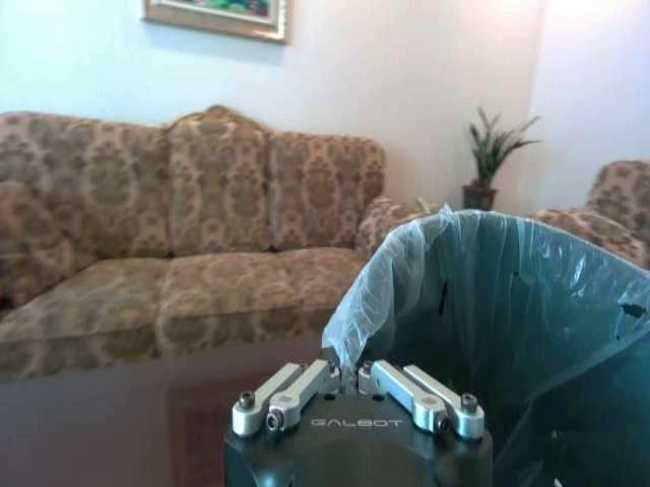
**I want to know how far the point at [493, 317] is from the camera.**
0.31 m

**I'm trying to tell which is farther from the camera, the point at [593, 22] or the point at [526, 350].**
The point at [593, 22]

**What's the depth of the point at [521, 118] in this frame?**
2.96 m

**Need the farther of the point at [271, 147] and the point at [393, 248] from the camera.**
The point at [271, 147]

